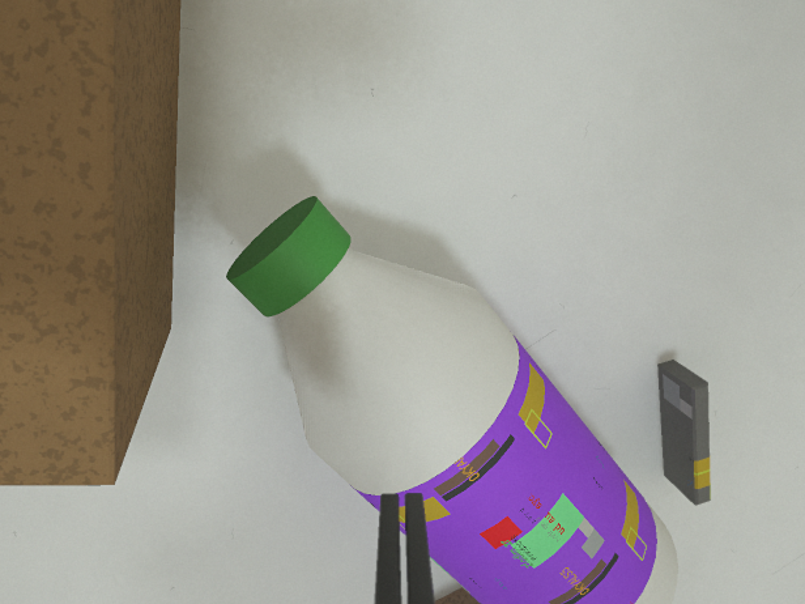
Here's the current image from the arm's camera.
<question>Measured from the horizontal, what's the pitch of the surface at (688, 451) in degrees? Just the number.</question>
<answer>88</answer>
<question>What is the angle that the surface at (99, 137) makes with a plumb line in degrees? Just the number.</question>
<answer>89</answer>
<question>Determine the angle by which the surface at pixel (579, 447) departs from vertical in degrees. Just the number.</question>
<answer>36</answer>
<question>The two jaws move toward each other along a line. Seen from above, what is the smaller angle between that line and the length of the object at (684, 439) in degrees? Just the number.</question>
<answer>79</answer>
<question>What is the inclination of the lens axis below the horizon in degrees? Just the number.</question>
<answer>67</answer>
